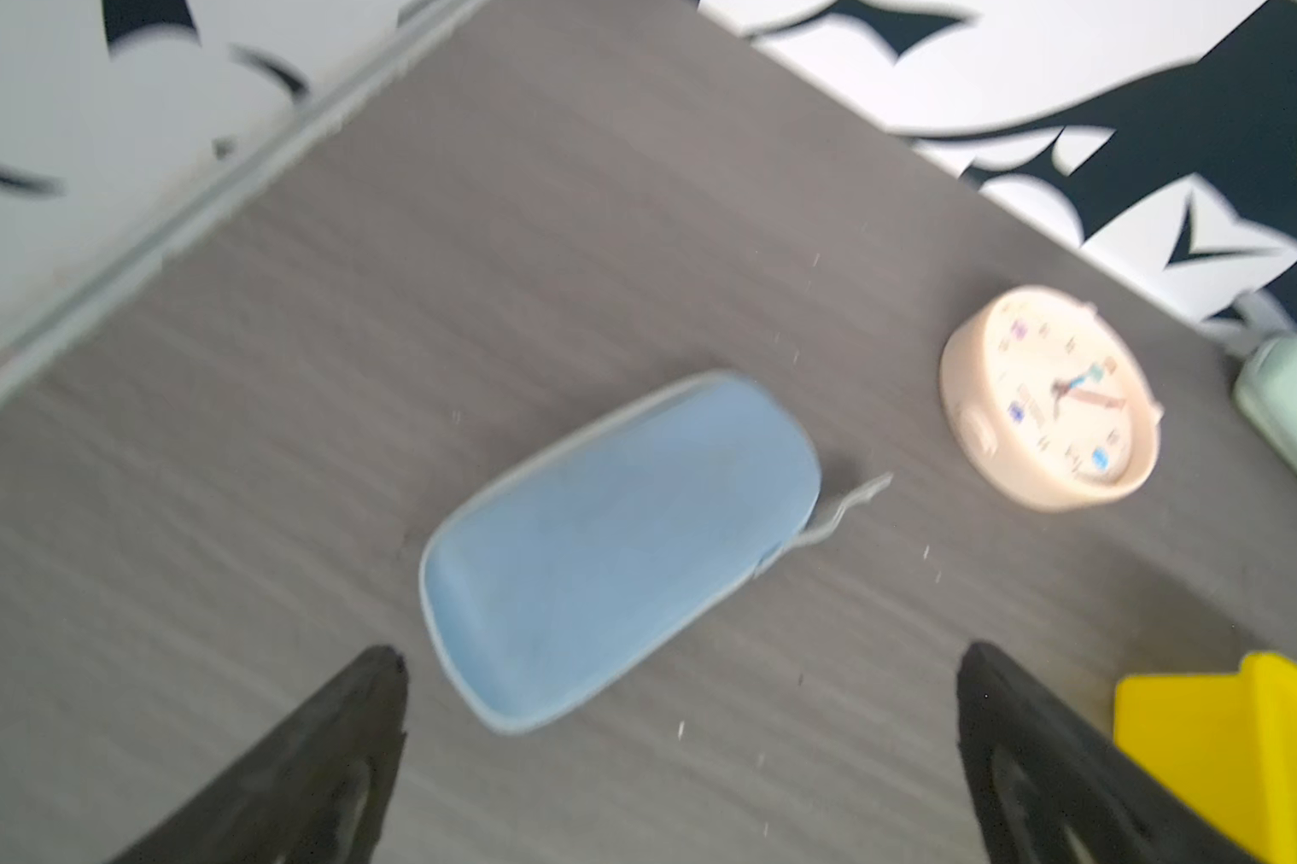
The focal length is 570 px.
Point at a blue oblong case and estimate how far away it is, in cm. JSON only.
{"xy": [614, 548], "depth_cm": 22.0}
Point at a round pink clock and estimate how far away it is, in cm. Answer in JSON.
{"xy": [1051, 397], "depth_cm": 33.8}
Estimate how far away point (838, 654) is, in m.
0.268
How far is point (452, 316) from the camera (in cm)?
28.7
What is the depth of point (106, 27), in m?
0.254
